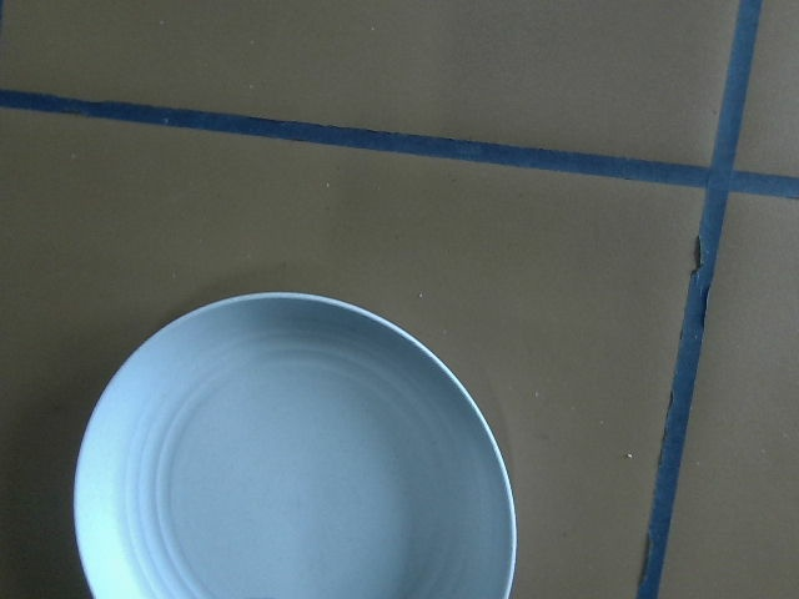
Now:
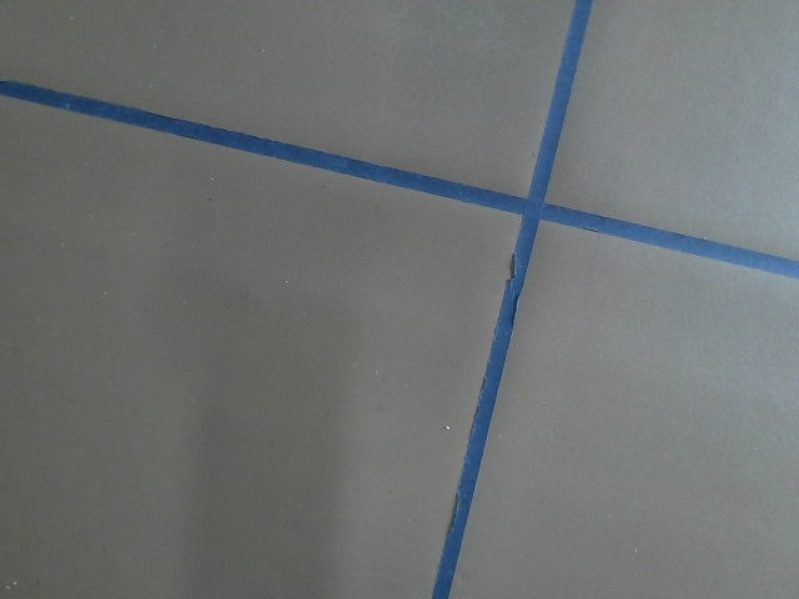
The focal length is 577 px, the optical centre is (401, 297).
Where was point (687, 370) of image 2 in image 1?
out of view
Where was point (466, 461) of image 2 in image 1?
[655, 495]
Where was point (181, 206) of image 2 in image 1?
[296, 219]
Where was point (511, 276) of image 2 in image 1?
[696, 265]
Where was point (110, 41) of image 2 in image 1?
[203, 43]
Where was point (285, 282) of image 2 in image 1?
[419, 296]
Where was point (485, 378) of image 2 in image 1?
[672, 393]
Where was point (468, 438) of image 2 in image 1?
[657, 467]
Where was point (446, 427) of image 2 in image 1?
[627, 455]
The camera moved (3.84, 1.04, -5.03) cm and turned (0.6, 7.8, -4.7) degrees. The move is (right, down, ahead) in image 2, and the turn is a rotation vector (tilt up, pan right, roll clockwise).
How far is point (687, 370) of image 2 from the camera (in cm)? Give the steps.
Match in image 1: out of view, so can't triangulate
Estimated depth ≈ 34.7 cm
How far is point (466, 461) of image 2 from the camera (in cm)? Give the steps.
Match in image 1: (655, 495)
Lens distortion: small
Without the rotation = (655, 495) rotated by (-0.6, -7.8, 4.7) degrees = (551, 509)
Parallax in x = 551 − 466 = 85 px
Pixels from centre = 551 − 401 = 150 px
Depth = (focal length × move right − pixels from centre × move ahead) ÷ parallax = (577 × 3.84 − 150 × (-5.03)) ÷ 85 = (2215.68 − (-754.5)) ÷ 85 = 2970.18 ÷ 85 = 34.9 cm
